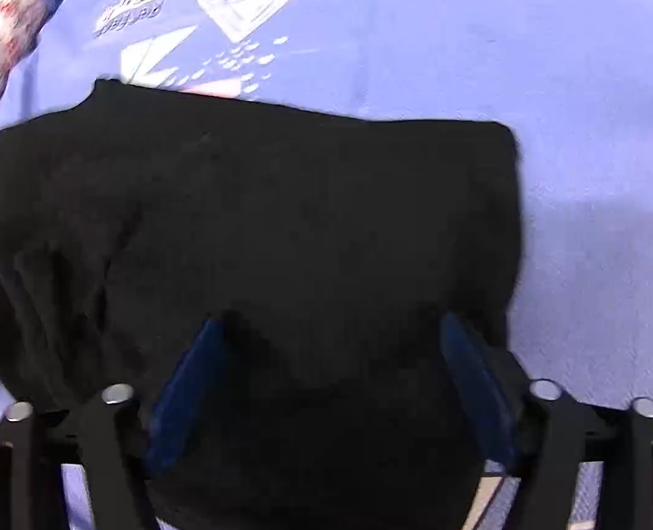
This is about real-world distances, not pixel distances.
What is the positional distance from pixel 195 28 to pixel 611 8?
319 millimetres

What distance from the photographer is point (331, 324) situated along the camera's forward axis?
12.3 centimetres

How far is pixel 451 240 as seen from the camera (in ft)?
0.40

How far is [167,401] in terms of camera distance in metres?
0.08

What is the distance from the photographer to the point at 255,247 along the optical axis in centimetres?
13.7

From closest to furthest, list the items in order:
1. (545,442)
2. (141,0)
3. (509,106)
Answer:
(545,442) < (509,106) < (141,0)

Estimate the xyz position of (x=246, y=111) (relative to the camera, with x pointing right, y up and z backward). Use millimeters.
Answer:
(-43, 80, -186)

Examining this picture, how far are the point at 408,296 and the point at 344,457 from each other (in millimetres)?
57

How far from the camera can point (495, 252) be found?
0.397ft

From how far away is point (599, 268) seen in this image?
0.377 ft

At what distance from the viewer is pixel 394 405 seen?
113 mm

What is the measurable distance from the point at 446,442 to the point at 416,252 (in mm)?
63

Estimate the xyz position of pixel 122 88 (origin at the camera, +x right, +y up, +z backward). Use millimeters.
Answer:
(-152, 125, -228)

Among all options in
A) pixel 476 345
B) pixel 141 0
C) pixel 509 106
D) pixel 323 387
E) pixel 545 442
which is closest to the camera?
pixel 545 442

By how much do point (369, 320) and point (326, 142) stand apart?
0.07 m

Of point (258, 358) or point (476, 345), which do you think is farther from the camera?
point (258, 358)

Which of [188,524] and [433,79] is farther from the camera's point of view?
[433,79]

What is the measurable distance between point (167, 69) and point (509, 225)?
0.856 feet

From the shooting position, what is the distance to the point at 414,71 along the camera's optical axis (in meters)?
0.18

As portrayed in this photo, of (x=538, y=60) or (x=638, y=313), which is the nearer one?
(x=638, y=313)

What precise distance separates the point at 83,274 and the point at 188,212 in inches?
2.58

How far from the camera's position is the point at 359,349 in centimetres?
12.0

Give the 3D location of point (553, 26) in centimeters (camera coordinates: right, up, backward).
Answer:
(13.6, 13.7, -16.2)
